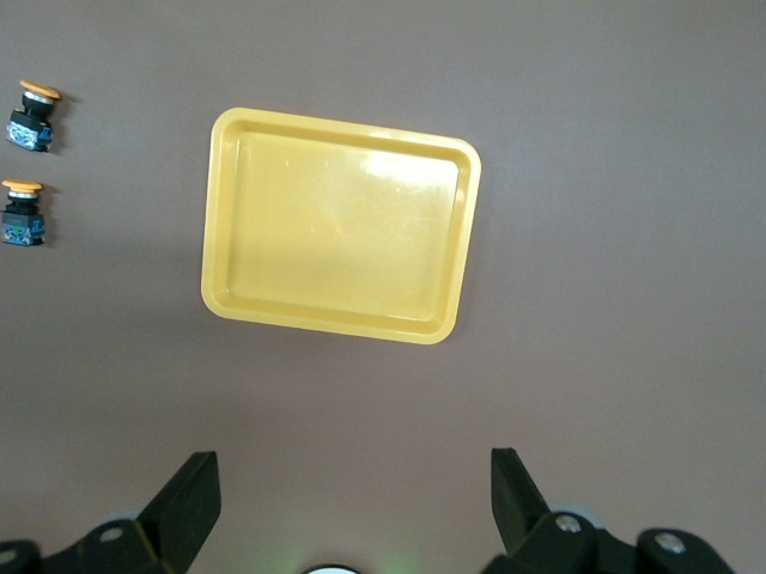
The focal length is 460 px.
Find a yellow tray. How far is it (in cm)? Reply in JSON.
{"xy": [341, 227], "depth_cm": 60.8}
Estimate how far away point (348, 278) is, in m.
0.621
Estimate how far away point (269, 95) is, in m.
0.577
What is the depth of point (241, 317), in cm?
60.4
